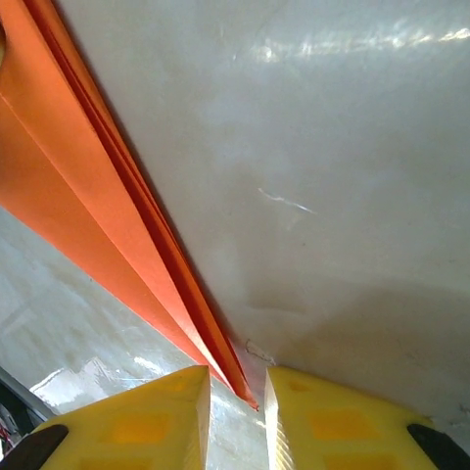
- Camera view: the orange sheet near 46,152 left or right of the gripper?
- left
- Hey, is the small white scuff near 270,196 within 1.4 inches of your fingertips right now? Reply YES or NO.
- NO
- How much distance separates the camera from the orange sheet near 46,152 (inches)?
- ~4 inches
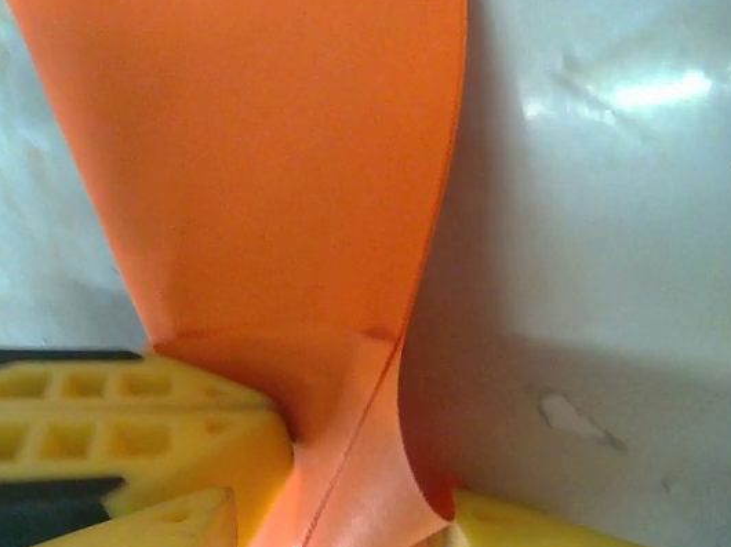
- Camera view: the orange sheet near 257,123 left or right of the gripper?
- left
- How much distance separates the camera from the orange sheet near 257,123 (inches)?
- ~4 inches
